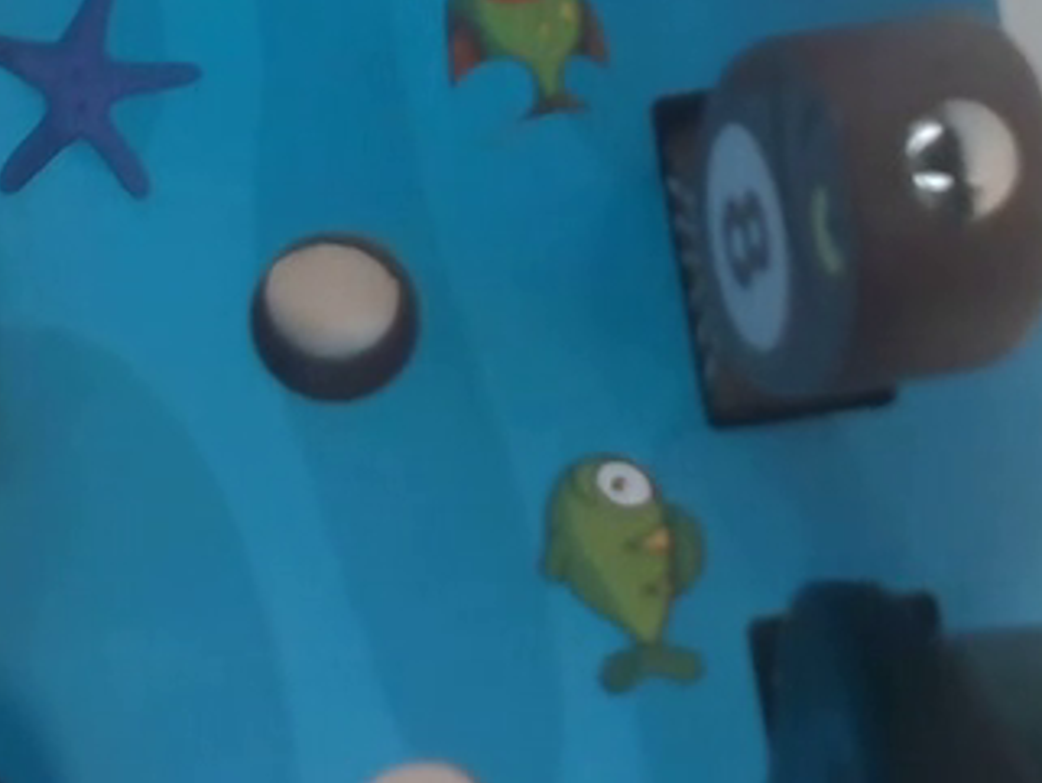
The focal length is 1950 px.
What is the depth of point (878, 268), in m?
0.112
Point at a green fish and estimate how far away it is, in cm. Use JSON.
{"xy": [618, 544], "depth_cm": 14.2}
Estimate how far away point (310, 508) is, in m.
0.141
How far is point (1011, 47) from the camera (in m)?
0.115
